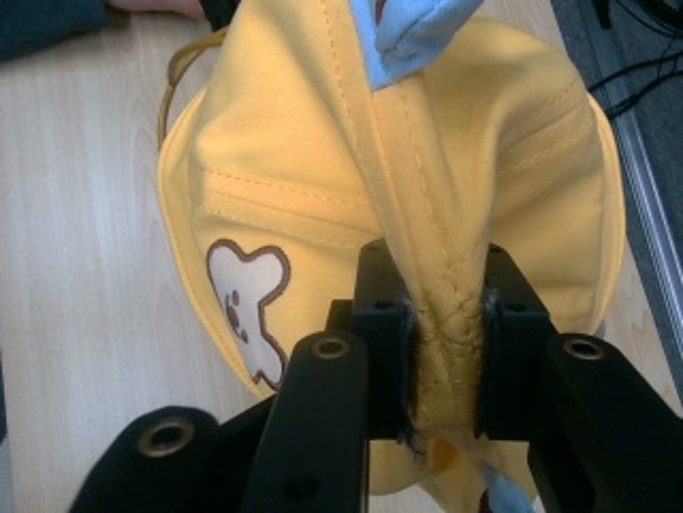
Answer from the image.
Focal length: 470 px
depth of point column 220, row 180
Use centimetres.
13.3 centimetres
Point column 562, row 417 or point column 180, row 398: which one is nearer the camera?
point column 562, row 417
Length of the straight line joining point column 483, row 411 and point column 180, row 398, in centimetres?
36.5 centimetres
Find the distance between point column 483, row 411 and the camera. Use centimetres.
8.3 centimetres
What's the straight distance from point column 321, row 140 over to point column 171, row 336, in centimetres?
33.4 centimetres
How far is point column 321, row 140 from where the picture was taken, in centimetres?
12.1 centimetres
the camera and point column 69, row 105 more than 67 centimetres apart? Reply YES or NO.
NO
